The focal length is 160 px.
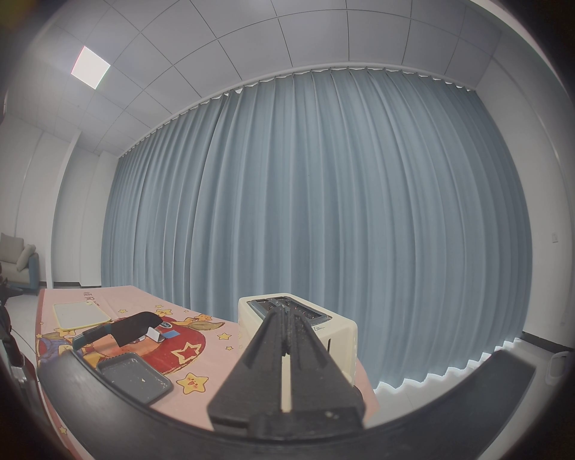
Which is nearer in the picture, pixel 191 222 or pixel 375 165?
pixel 375 165

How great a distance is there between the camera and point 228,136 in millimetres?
1236

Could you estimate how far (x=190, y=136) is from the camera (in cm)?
144.8

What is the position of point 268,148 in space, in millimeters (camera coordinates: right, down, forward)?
(-145, -624, 1094)

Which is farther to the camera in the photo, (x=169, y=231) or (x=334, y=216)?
(x=169, y=231)

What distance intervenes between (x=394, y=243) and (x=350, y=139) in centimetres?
75.2

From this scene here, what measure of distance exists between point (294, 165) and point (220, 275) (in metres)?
0.966

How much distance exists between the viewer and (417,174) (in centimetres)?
80.4

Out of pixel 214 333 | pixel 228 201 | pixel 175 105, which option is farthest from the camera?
pixel 175 105

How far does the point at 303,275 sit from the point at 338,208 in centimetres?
47.1

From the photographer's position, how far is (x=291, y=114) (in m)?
1.130

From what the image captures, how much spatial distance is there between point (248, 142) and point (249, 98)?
67.8 centimetres

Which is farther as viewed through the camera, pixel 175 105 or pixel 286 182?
pixel 175 105

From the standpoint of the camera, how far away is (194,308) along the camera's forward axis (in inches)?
41.55

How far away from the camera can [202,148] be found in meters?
1.319

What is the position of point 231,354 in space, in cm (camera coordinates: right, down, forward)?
(-13.6, 30.2, 30.3)

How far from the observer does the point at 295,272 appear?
935 mm

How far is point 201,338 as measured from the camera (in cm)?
34.9

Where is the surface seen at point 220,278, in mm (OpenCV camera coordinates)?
(-507, 361, 1092)

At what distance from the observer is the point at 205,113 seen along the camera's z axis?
142.2cm

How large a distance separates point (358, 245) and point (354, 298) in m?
0.315

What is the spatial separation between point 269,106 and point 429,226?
161.5cm

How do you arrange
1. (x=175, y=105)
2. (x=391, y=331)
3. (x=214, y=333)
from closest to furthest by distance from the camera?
(x=214, y=333)
(x=391, y=331)
(x=175, y=105)
